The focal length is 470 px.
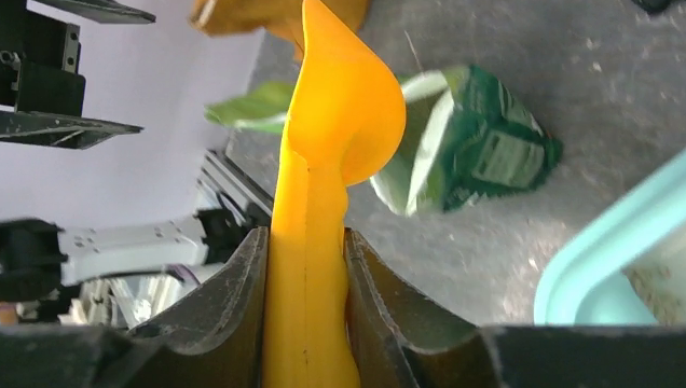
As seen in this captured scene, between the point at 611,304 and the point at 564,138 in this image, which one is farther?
the point at 564,138

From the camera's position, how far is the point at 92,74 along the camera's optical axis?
79.1 cm

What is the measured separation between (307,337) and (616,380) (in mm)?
80

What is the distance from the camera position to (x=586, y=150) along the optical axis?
469 millimetres

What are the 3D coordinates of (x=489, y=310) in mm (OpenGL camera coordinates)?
(162, -130, -530)

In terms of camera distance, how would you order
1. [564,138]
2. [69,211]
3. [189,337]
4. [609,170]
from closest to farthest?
[189,337]
[609,170]
[564,138]
[69,211]

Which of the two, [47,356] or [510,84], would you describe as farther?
[510,84]

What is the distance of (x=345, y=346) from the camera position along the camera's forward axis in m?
0.109

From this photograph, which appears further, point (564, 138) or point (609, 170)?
point (564, 138)

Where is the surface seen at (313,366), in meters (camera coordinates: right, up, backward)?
(-0.007, -0.038, -0.102)

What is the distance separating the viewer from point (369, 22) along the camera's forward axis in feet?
2.282

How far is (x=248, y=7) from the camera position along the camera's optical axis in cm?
57.4

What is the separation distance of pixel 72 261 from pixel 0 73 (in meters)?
0.328

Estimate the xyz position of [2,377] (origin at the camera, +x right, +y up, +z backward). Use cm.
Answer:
(-2.4, -1.3, -3.1)

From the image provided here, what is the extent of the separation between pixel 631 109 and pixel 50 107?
505mm

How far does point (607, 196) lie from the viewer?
0.453 metres

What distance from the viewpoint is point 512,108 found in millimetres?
436

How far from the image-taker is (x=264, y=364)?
0.104 metres

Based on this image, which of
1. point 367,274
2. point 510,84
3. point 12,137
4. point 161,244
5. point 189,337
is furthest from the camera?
point 161,244

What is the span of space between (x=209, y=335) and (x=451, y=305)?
527 mm

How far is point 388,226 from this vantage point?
64.1 centimetres

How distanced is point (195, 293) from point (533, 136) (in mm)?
424

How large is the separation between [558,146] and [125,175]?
78.8cm
